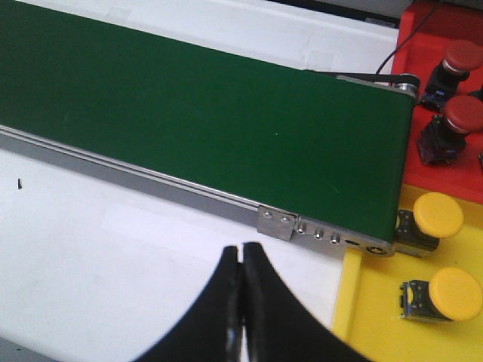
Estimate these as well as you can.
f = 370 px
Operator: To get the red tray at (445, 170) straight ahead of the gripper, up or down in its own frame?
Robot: For pointing at the red tray at (445, 170), the required vertical shift in the gripper's frame is down.
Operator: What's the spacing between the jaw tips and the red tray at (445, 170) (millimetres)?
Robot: The Euclidean distance from the gripper fingertips to the red tray at (445, 170) is 353 mm.
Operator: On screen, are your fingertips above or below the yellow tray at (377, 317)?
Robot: In the shot, the fingertips are above the yellow tray at (377, 317).
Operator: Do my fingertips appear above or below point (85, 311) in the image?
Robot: In the image, the fingertips are above point (85, 311).
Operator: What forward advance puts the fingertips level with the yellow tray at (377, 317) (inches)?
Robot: The axial distance from the jaws to the yellow tray at (377, 317) is 6.7 in.
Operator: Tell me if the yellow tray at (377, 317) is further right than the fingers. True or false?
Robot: true
